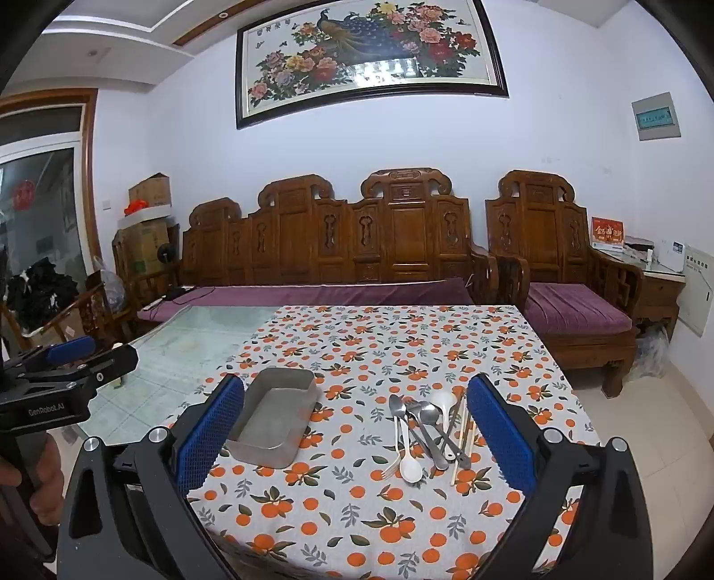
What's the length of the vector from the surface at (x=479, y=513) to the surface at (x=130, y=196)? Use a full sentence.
A string stretched from the surface at (x=479, y=513) to the surface at (x=130, y=196) would measure 114.1 inches.
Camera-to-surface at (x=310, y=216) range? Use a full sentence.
In this image, the depth of the surface at (x=310, y=216) is roughly 64.3 inches.
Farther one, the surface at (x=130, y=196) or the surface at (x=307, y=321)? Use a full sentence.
Comparing how far the surface at (x=130, y=196) and the surface at (x=307, y=321) are from the camera, the farther is the surface at (x=130, y=196).
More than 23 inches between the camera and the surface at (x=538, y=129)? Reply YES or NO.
YES
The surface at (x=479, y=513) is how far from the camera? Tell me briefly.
The camera depth at the surface at (x=479, y=513) is 9.9 inches.
